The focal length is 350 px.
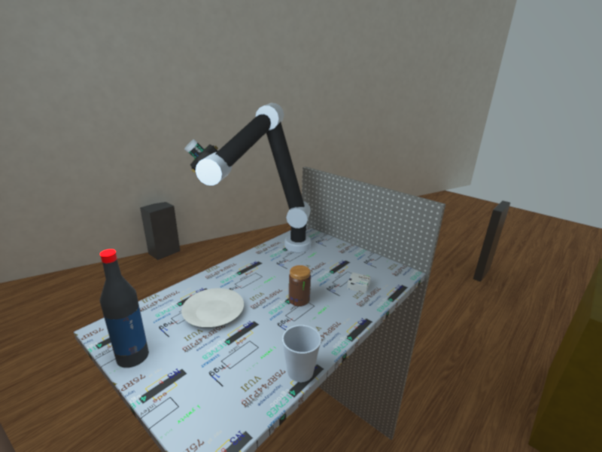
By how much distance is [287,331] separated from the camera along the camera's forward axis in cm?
82.9

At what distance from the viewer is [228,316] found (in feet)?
3.347

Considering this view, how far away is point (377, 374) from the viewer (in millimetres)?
1592

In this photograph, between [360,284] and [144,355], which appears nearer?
[144,355]

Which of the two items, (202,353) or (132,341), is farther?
(202,353)

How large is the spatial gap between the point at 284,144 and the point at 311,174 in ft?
0.913

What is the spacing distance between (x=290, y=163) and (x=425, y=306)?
6.020ft

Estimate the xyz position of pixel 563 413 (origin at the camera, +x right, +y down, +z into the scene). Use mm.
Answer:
(1141, 811, 1509)

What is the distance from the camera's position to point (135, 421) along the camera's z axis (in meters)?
1.716

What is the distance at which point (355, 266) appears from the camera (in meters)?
1.298

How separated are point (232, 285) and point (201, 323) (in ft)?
0.680

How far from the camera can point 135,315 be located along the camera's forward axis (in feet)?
2.655

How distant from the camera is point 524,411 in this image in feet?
5.995

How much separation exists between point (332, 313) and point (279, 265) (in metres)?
0.315

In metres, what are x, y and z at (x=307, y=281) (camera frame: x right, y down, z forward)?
(0.019, 0.165, 1.039)

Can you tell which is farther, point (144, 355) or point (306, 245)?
point (306, 245)

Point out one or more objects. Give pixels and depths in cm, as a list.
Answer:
- bottle [122,315]: 78.4 cm
- plate [212,307]: 105.4 cm
- cup [301,343]: 86.1 cm
- jar [299,285]: 103.6 cm

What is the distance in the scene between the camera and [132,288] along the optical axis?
805 mm
